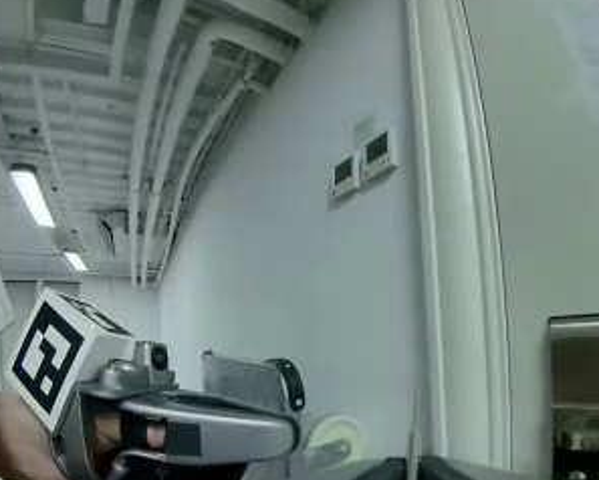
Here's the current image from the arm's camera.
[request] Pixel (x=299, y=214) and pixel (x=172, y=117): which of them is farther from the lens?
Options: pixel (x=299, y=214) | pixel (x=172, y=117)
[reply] pixel (x=172, y=117)
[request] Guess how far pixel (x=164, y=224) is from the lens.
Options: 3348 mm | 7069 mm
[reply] 3348 mm
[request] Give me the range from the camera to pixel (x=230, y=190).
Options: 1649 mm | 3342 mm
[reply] 1649 mm
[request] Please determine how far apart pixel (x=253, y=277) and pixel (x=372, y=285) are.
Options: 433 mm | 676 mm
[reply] 676 mm
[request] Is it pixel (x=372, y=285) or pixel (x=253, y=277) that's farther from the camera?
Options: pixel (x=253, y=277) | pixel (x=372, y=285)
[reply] pixel (x=253, y=277)
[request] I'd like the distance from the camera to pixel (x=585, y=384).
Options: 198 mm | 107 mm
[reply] 198 mm
